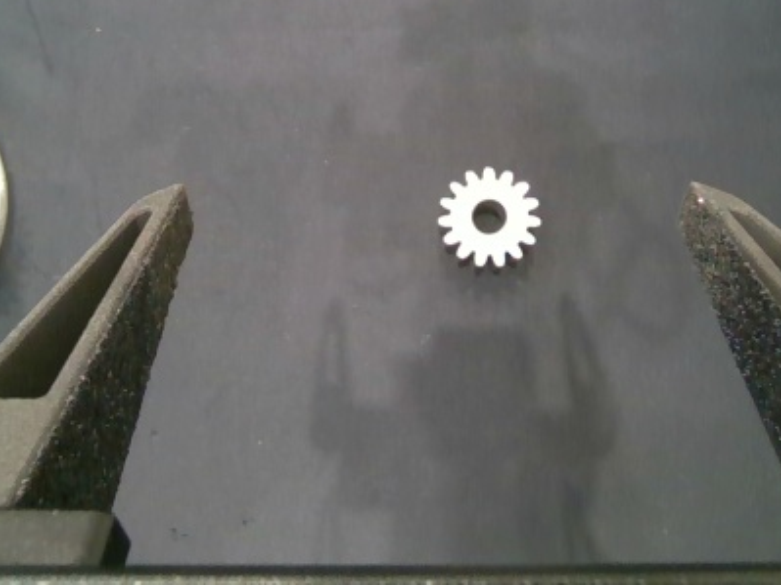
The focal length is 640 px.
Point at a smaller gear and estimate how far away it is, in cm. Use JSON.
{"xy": [488, 222], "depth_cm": 29.0}
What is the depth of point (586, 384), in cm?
27.8
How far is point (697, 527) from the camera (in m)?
0.266
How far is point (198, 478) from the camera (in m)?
0.289
